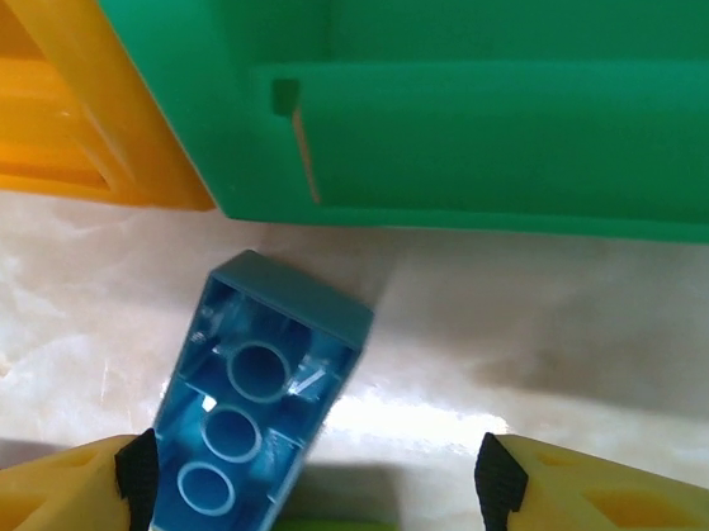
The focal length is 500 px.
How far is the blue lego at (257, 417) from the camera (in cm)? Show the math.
Real size ≈ 3.1 cm
Edge pixels: (172, 375), (309, 444)
Size in pixels = √((309 − 172)² + (444 − 375)²) = 153 px
Distance from the camera = focal length × real size / size in pixels = 500 × 3.1 / 153 = 10.1 cm
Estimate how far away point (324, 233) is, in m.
0.11
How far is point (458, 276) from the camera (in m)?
0.10
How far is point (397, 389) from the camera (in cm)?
11.5
